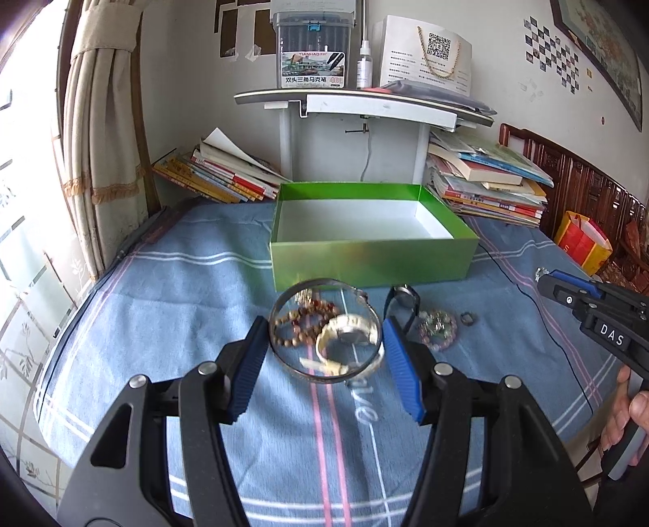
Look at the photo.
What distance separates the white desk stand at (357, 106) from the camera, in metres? ~0.317 m.
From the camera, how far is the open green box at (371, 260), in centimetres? ~29.2 cm.
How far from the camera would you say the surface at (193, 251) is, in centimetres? ~37.9 cm.
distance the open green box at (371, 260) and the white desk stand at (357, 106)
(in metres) ~0.227 m.
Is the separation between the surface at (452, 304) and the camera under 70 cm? Yes.
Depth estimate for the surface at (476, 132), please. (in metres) ~0.592 m.
